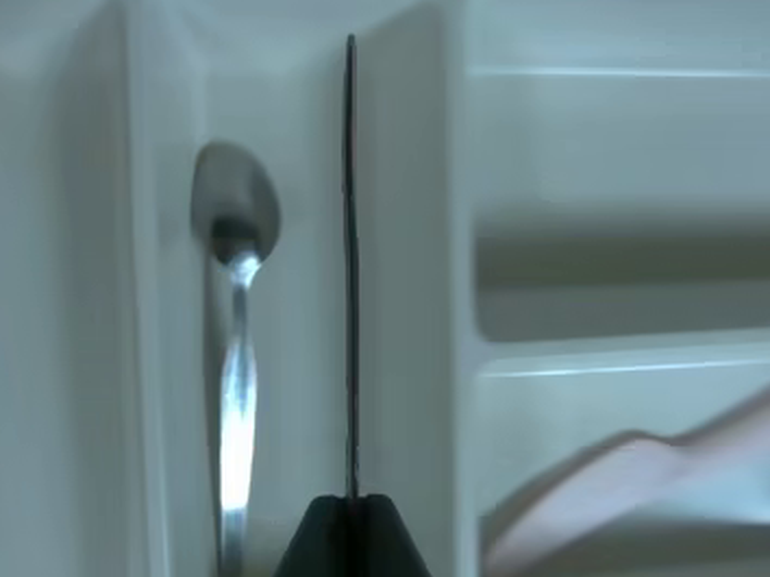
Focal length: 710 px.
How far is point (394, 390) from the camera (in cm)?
22.4
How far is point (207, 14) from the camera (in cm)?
19.4
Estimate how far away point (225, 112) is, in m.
0.222
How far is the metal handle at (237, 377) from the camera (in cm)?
22.9
